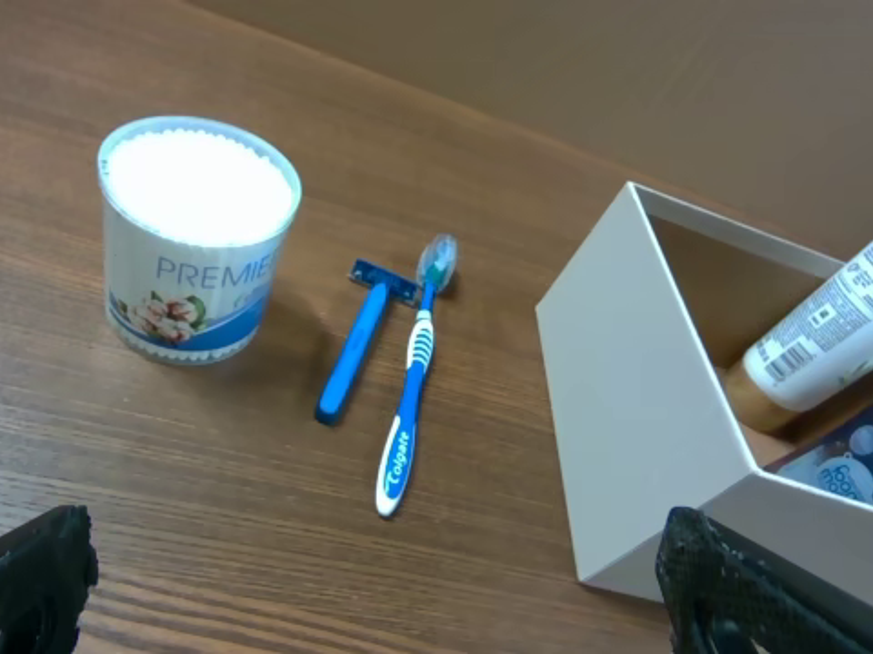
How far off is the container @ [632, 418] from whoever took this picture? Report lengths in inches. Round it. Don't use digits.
ten inches
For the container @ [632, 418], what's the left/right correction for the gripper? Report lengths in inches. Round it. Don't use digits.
right by four inches
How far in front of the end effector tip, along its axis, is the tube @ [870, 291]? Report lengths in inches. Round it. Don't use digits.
nine inches
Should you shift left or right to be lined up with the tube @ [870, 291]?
right
